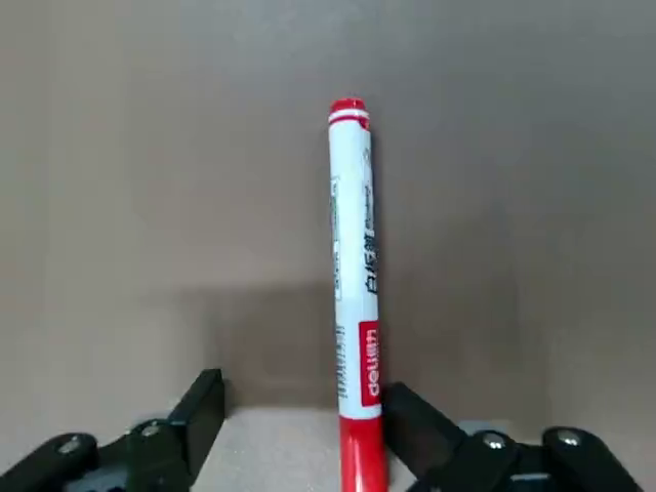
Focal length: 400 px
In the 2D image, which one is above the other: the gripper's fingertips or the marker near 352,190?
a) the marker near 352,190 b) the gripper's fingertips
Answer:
a
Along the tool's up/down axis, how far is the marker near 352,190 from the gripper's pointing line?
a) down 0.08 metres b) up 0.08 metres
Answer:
b
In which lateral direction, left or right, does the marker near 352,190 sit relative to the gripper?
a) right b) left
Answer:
a
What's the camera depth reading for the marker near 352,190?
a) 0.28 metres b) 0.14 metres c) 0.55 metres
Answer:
b
